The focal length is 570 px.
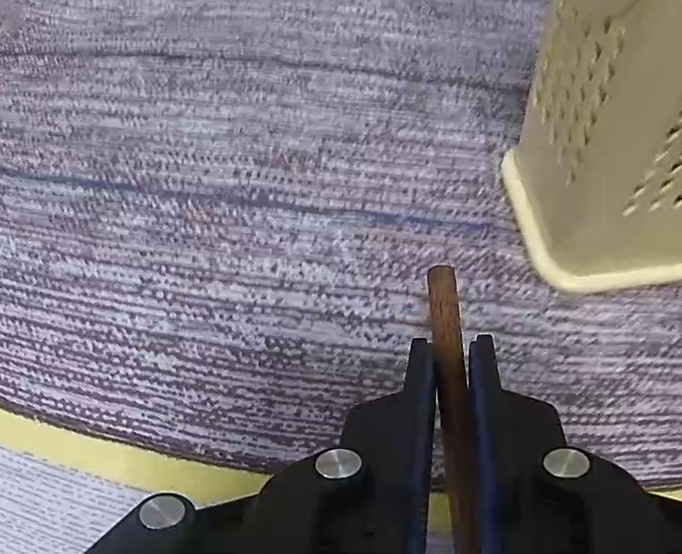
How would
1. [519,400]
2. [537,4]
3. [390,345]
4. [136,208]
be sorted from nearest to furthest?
[519,400] → [390,345] → [136,208] → [537,4]

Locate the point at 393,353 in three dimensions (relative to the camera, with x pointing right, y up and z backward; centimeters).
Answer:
(1.4, -2.1, -15.7)

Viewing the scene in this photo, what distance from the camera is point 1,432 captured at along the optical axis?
0.460ft

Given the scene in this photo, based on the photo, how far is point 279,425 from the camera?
14.5 cm

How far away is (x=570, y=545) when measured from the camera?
0.066 meters

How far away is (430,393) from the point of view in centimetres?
10.2

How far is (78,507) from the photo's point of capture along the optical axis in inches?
5.13

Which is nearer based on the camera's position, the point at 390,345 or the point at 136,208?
the point at 390,345

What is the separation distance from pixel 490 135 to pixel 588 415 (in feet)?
0.366

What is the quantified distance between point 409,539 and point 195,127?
17.5cm

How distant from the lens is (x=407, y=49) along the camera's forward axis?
0.236 metres

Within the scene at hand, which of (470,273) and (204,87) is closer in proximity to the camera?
(470,273)

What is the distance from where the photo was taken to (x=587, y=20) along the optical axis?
11.8 cm

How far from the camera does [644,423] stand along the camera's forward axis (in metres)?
0.141

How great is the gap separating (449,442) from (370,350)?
0.045 metres

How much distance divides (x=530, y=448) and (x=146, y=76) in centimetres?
21.3

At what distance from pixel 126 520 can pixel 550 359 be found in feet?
0.399

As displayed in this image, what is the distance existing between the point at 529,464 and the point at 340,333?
0.086 metres

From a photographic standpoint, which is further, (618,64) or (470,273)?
(470,273)

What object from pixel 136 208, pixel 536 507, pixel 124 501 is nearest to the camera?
pixel 536 507

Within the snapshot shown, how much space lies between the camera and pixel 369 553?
0.228ft

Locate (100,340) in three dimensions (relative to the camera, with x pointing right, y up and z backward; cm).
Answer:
(-7.2, -2.0, -15.9)

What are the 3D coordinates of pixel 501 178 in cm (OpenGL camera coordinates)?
(5.6, 3.4, -19.2)
